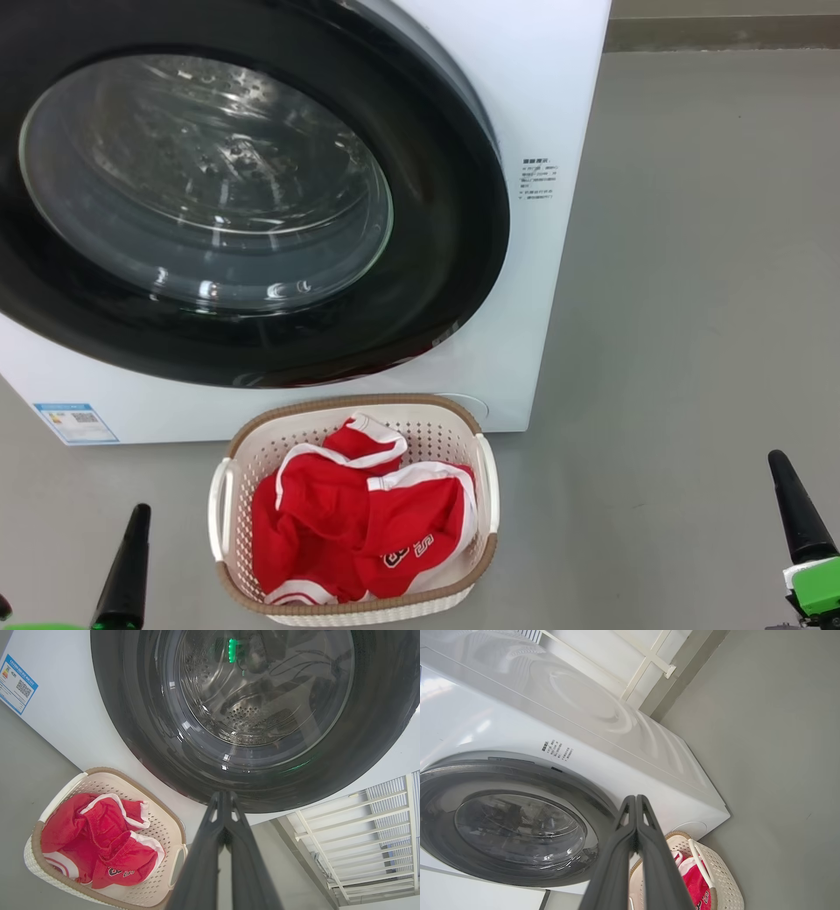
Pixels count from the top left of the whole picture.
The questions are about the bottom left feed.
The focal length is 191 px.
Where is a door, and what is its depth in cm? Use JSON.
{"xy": [130, 727], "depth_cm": 35.7}
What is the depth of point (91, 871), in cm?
35.5
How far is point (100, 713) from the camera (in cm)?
38.2
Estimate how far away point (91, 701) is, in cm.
36.9
